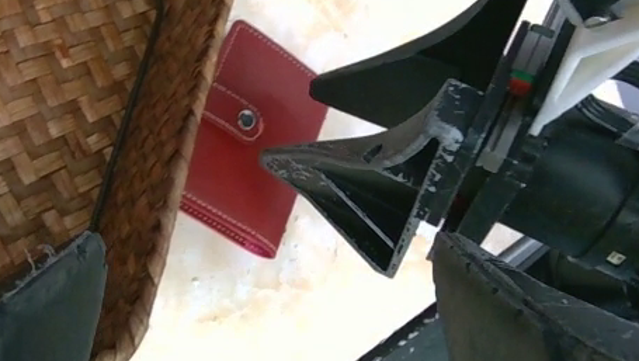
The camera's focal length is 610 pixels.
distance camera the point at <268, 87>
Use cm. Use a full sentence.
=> Relative to the camera, the point at <268, 87> sits at a depth of 31.9 cm.
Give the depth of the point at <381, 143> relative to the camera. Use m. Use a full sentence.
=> The distance between the lens and the point at <381, 143> is 0.222 m.
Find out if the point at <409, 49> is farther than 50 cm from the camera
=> No.
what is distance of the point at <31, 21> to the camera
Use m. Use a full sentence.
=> Along the camera's viewing axis, the point at <31, 21> is 0.258 m out.
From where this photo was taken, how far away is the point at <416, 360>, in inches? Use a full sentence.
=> The camera sees the point at <416, 360> at a depth of 15.5 in.
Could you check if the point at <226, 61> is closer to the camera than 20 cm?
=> No.
